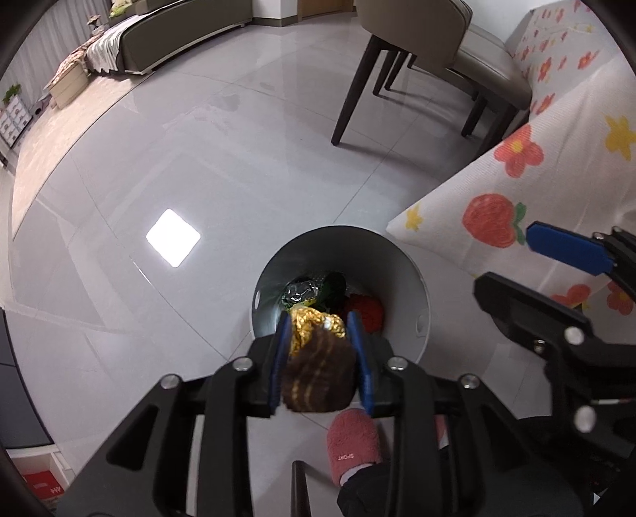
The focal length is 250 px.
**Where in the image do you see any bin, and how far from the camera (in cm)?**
(402, 278), 34.0 centimetres

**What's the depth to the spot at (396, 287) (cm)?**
Approximately 37.1 centimetres.

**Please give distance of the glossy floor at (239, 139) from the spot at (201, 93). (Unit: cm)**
Looks like 45.7 centimetres.

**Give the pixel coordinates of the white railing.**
I don't see a white railing.

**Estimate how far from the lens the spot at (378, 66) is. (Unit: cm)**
The camera is 96.0 centimetres from the spot at (378, 66).

